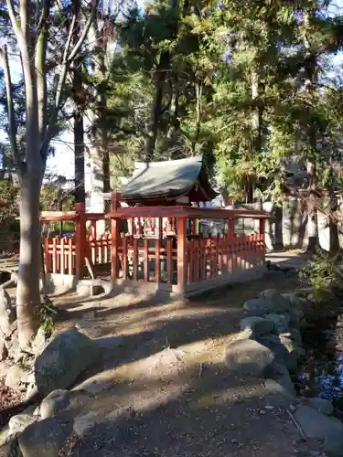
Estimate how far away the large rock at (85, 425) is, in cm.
343.2
